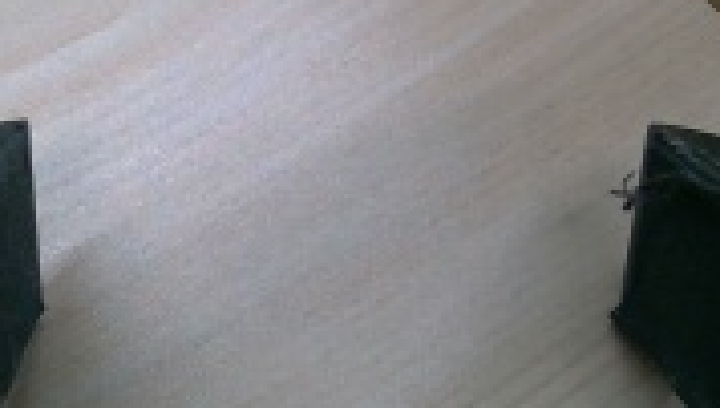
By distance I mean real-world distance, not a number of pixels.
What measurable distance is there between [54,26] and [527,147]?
6.6cm

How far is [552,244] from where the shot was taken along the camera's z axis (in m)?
0.11

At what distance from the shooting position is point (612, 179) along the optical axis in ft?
0.38

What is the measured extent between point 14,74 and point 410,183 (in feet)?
0.18

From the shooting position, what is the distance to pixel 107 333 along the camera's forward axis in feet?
0.33

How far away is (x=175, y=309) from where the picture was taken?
0.10 metres

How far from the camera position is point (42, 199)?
10.6 centimetres

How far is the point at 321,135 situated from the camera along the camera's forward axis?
114mm

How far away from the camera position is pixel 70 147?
11.0cm

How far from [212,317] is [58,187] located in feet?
0.09

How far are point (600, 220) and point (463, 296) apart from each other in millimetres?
21

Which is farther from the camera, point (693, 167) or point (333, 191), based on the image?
point (333, 191)

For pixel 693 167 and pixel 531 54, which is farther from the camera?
pixel 531 54

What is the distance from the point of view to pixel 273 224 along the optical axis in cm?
10.8

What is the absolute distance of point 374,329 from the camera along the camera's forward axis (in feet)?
0.34

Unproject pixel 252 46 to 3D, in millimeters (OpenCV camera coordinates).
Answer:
(-15, -22, 119)

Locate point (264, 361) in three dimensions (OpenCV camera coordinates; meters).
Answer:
(-0.011, 0.018, 0.100)

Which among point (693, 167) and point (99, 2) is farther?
point (99, 2)

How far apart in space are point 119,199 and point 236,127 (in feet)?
0.06

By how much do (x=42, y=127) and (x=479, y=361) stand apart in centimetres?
6.2

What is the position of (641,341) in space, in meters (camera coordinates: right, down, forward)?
(0.031, 0.015, 0.104)
